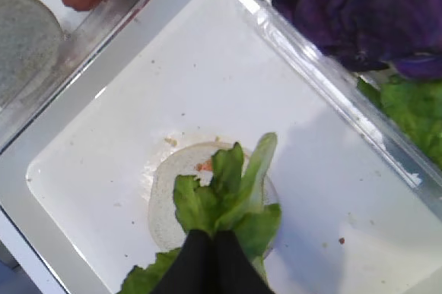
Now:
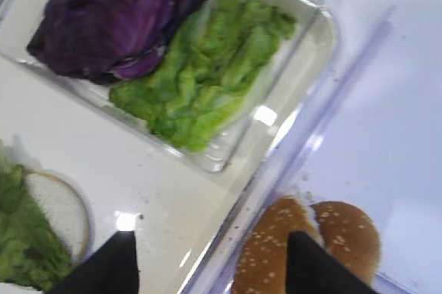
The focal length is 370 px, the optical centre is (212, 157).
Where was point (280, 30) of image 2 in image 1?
out of view
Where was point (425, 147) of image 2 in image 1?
out of view
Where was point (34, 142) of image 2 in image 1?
[234, 112]
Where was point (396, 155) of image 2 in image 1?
out of view
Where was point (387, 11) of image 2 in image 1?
out of view
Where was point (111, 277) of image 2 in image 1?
on the gripper
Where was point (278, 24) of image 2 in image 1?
out of view
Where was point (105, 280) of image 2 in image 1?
on the gripper
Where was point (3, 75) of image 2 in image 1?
[221, 23]
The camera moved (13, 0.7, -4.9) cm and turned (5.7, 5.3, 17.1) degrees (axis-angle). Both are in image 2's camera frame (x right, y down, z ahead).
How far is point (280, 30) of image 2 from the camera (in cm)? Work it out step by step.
Same point in image 1: out of view, so can't triangulate
Depth ≈ 27.2 cm
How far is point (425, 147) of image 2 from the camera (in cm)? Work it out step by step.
Same point in image 1: out of view, so can't triangulate
Depth ≈ 28.2 cm
